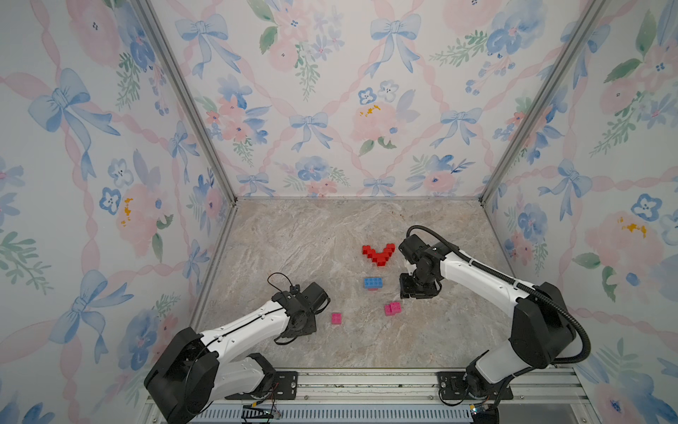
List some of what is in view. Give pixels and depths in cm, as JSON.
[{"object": "red 2x4 lego brick", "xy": [377, 257], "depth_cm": 100.9}]
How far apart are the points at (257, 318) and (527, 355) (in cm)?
50.6
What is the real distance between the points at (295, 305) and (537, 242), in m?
0.871
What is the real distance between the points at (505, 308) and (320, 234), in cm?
74.1
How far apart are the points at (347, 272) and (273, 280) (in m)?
0.273
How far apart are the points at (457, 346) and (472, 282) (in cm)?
39.9
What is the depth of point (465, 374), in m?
0.774
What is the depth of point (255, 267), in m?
1.003
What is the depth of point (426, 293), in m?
0.761
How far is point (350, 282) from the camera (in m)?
0.970
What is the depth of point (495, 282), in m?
0.510
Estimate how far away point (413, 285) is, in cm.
75.5
